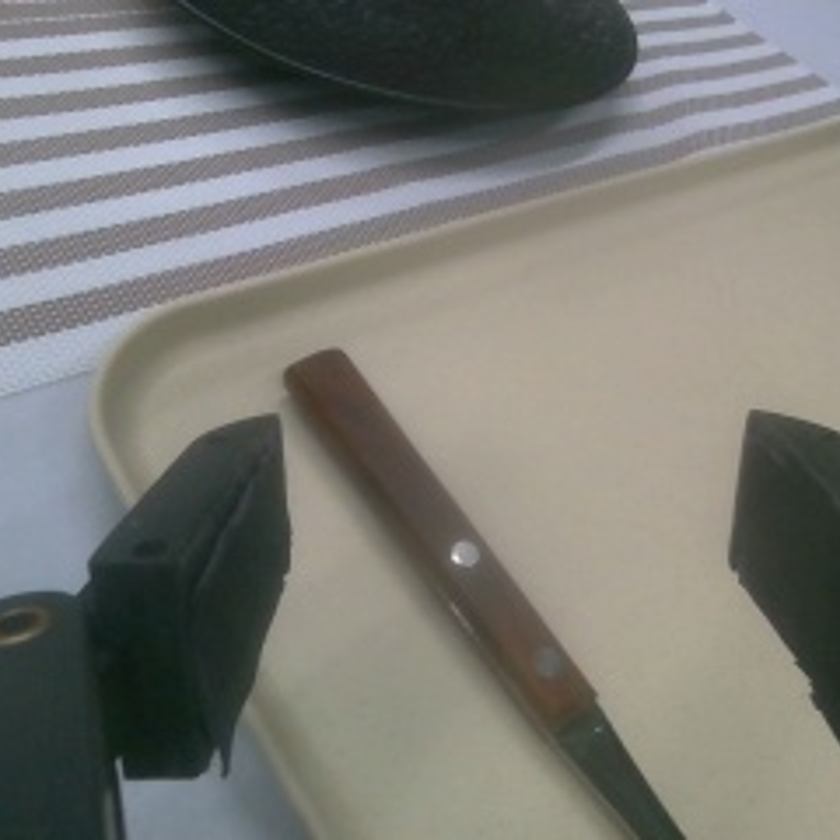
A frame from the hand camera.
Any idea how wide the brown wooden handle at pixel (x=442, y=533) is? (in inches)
0.5 inches
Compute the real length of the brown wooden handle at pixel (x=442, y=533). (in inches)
3.8 inches
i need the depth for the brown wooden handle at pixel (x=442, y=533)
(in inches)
6.3 inches
